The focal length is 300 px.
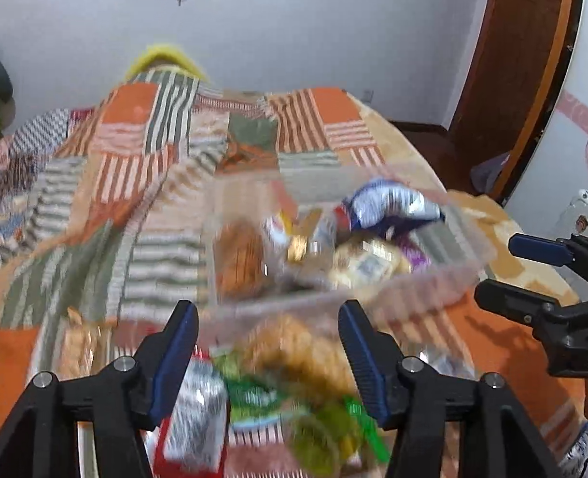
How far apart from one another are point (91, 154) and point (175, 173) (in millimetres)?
241

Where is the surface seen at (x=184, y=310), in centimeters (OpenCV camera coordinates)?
(-4.1, 2.7, 10.4)

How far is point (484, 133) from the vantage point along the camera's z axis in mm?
1765

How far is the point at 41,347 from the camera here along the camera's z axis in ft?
0.568

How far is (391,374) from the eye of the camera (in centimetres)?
7.6

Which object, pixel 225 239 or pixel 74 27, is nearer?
pixel 225 239

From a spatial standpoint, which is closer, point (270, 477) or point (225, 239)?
point (270, 477)

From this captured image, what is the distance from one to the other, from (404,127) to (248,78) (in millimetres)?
1260

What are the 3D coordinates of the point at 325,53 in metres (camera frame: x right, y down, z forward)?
(0.201, -1.059, 1.464)

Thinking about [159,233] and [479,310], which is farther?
[159,233]

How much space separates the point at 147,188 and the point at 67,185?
8.80 inches

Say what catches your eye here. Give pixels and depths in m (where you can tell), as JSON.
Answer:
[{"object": "wooden door", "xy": [521, 39]}, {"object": "green packet", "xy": [332, 430], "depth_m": 0.154}, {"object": "clear plastic bin", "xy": [428, 290]}, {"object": "blue-and-white bag", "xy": [389, 203], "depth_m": 0.268}, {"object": "red-edged packet", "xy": [191, 440], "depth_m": 0.165}, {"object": "biscuit pack", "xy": [293, 348], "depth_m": 0.166}]

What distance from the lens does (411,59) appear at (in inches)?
64.63

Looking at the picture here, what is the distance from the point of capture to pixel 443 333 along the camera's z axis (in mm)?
250

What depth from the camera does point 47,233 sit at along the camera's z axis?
0.354 metres

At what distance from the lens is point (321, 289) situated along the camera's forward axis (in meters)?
0.220

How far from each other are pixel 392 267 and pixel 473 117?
2.234 meters

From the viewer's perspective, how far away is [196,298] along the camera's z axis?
10.70 inches
